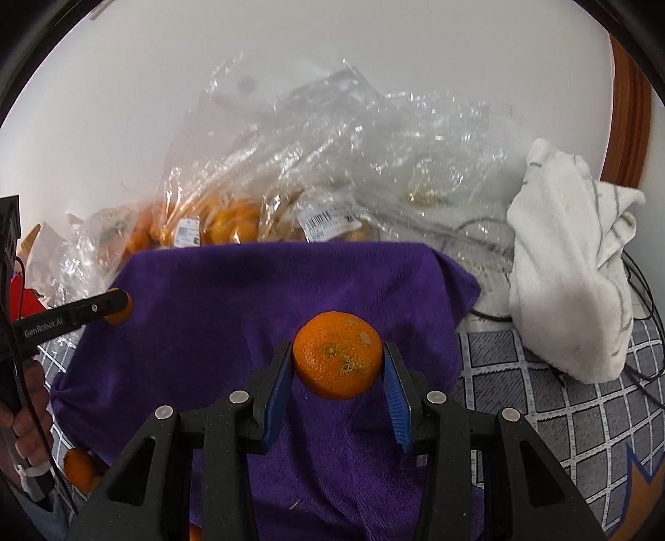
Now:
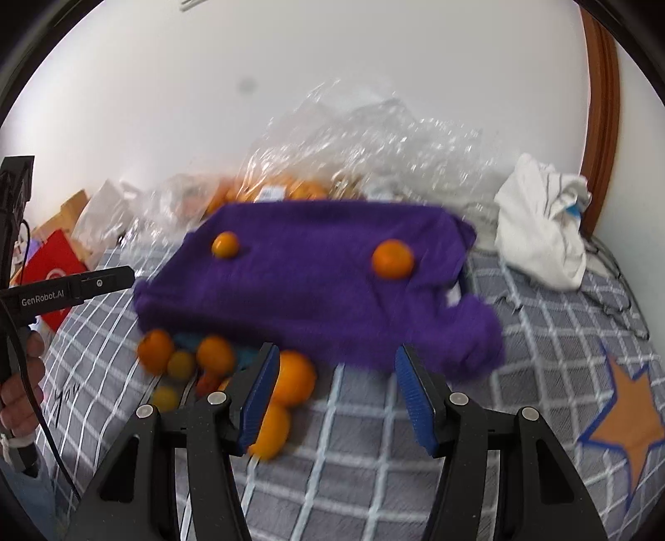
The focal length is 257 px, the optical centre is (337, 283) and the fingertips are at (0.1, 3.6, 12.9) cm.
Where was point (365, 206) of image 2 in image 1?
[300, 251]
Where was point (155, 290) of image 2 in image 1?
[67, 395]
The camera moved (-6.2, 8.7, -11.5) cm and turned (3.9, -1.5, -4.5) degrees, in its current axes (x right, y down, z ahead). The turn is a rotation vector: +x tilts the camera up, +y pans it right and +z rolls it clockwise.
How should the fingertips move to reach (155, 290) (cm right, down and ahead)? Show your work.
Match in image 1: (67, 395)
Lens distortion: too large to triangulate
Depth ≈ 23.3 cm
Right of the camera ≈ -20.2 cm
Down from the camera ≈ 0.8 cm
From the fingertips = (right, down, depth) − fingertips = (-20.2, 0.8, 23.3) − (0.1, 3.6, 12.9) = (-20.3, -2.8, 10.4) cm
Would closing now pinch that exact spot? no
